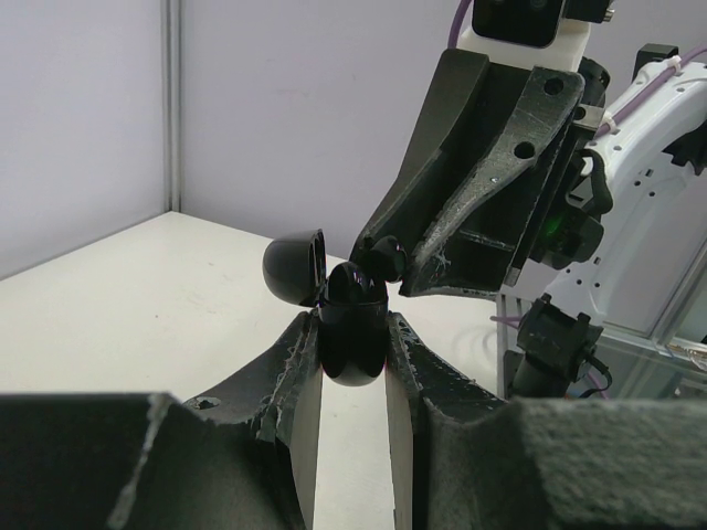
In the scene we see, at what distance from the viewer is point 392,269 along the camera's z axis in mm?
138

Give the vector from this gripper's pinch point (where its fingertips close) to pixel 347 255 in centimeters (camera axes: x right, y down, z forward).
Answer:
(-1.4, -4.7, 76.6)

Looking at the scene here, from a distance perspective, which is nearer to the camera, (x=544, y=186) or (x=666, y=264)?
(x=544, y=186)

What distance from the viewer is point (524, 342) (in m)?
0.52

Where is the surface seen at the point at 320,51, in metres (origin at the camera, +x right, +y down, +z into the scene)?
(-0.060, -0.395, 0.781)

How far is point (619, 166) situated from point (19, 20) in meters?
0.74

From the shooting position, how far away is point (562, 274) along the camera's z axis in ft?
1.63

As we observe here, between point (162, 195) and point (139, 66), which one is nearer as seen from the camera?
point (139, 66)

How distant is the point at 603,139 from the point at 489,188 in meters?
0.27

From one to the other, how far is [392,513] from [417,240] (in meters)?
0.33

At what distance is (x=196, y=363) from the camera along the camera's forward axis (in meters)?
0.53

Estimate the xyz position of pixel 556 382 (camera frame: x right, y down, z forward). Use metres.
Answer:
(0.246, 0.138, 0.524)

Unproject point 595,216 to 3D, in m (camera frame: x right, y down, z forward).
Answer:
(0.183, -0.040, 0.325)

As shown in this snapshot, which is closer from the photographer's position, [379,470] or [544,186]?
[544,186]

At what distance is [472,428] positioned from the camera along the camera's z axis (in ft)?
0.14

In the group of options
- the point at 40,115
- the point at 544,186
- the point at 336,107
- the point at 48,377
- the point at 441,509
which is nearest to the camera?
the point at 441,509

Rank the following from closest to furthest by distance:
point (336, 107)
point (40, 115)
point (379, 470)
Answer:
point (379, 470) < point (40, 115) < point (336, 107)

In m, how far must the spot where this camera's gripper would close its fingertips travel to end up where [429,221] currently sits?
0.06

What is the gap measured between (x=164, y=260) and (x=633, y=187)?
68.7 cm

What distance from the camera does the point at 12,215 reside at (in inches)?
24.70

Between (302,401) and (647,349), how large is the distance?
85.7 centimetres

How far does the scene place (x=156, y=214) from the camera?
3.059 ft

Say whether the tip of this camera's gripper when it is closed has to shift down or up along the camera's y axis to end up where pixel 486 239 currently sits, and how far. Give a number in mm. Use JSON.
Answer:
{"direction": "up", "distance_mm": 31}

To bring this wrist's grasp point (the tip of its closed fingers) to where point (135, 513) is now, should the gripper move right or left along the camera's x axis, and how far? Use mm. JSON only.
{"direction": "left", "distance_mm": 16}

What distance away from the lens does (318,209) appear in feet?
2.93

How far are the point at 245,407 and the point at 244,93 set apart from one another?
2.892 ft

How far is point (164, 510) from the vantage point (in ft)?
0.12
